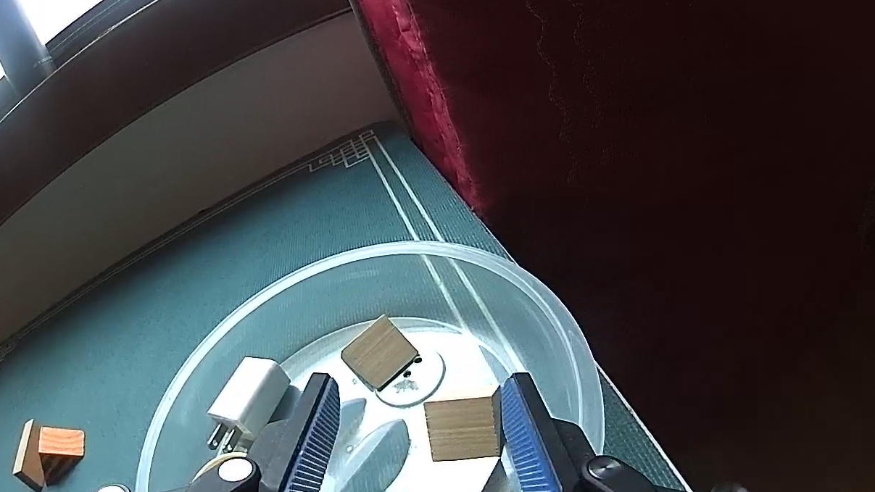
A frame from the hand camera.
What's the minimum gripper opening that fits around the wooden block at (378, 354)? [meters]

0.03m

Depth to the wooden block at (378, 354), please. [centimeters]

23cm

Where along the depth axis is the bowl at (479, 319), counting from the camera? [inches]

9in

